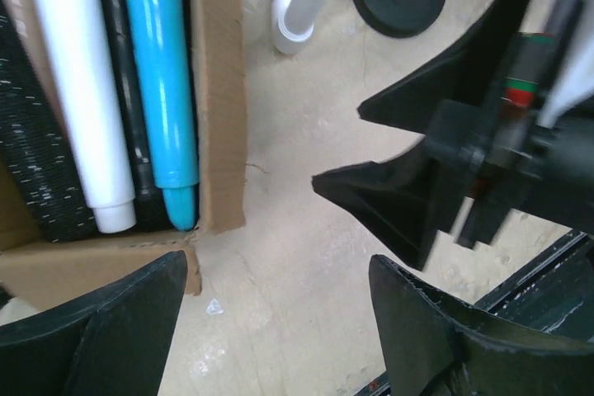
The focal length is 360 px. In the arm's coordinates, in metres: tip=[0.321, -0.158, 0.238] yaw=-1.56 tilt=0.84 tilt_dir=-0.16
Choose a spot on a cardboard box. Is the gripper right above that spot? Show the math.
Cardboard box: pixel (49, 272)
Spot straight below the gripper: (243, 219)
Error right in the image ≈ -0.129 m
Error up in the image ≈ -0.025 m
Image right, in the arm's axes = (cos(yaw), sin(yaw)) = (cos(-1.56), sin(-1.56)) = (0.011, -1.000)
Image up, in the arm's axes = (-sin(yaw), cos(yaw)) = (1.000, 0.011)
Move = error right * image right + error up * image up = -0.129 * (0.011, -1.000) + (-0.025) * (1.000, 0.011) = (-0.026, 0.129) m
New position = tip + move = (0.321, -0.158) + (-0.026, 0.129) = (0.295, -0.029) m
Distance to move = sqrt((-0.026)^2 + 0.129^2) = 0.132 m
Lined up (within 0.02 m)? 0.132 >= 0.02, so no
